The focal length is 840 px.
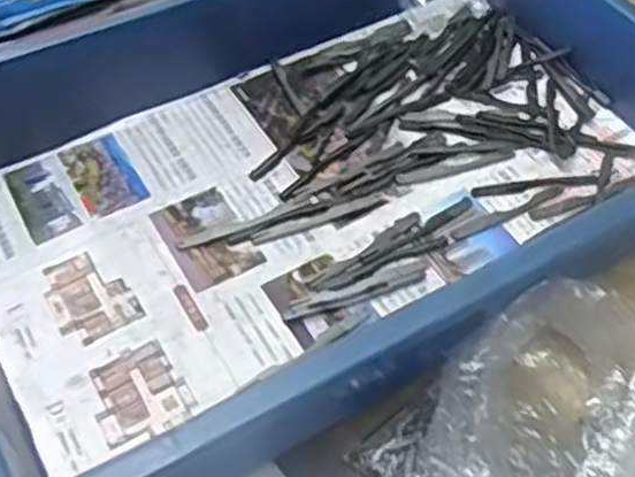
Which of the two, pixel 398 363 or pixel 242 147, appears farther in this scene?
pixel 242 147

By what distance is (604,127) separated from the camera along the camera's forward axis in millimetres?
537

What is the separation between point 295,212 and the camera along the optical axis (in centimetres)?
50.2

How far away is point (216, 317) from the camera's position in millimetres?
461

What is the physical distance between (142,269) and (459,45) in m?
0.270

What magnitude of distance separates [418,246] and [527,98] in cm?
15.3

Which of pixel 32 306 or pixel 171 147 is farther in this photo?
pixel 171 147

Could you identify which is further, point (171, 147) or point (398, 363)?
point (171, 147)

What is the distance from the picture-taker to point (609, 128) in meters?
0.537

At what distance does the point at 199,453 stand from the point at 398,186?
227mm

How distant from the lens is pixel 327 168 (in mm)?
524

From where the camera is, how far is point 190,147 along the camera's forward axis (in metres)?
0.542

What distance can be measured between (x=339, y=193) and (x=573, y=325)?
166 mm

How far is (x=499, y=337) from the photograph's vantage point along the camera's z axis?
404 millimetres

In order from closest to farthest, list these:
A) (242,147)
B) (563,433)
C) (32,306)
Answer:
(563,433) → (32,306) → (242,147)

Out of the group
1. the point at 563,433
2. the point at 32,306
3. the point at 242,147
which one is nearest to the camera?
the point at 563,433

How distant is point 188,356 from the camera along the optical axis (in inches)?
17.52

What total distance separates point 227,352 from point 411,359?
0.094 m

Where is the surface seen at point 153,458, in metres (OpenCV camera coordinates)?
(-0.059, 0.080, 0.332)

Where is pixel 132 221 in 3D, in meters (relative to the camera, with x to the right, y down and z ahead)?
(-0.105, -0.012, 0.507)

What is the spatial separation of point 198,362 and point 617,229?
0.220 m

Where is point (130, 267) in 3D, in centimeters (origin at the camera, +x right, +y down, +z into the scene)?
(-10.1, 1.4, 48.3)

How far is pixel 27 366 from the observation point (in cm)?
44.9
